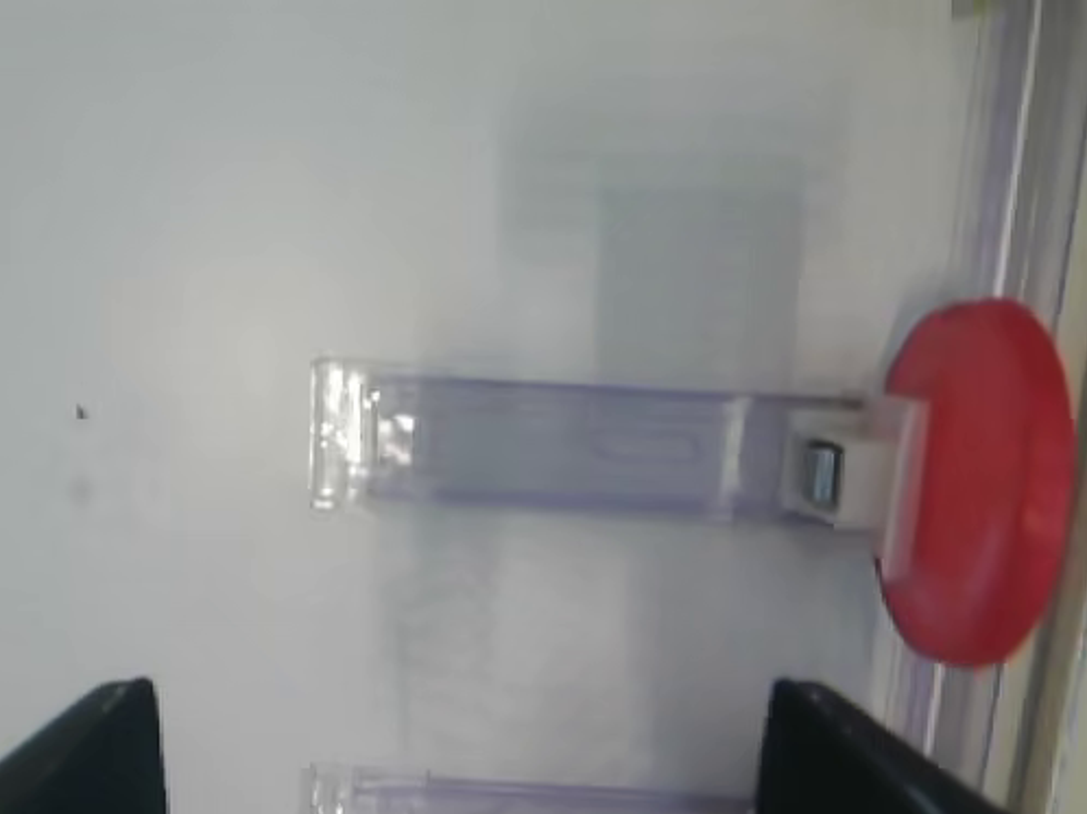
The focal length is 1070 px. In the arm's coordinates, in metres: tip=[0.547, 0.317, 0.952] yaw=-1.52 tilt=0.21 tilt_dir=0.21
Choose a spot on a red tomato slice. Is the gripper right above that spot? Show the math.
Red tomato slice: pixel (978, 483)
Spot straight below the gripper: (472, 474)
Error right in the picture ~ 0.108 m
Error up in the picture ~ 0.009 m
Picture right, in the arm's axes = (cos(yaw), sin(yaw)) = (cos(-1.52), sin(-1.52)) = (0.051, -0.999)
Picture up, in the arm's axes = (-sin(yaw), cos(yaw)) = (0.999, 0.051)
Move = error right * picture right + error up * picture up = 0.108 * (0.051, -0.999) + 0.009 * (0.999, 0.051) = (0.014, -0.107) m
Goal = tip + move = (0.547, 0.317) + (0.014, -0.107) = (0.561, 0.210) m
Length of the move = sqrt(0.014**2 + (-0.107)**2) = 0.108 m
Lined up (within 0.02 m)? 0.108 >= 0.02, so no
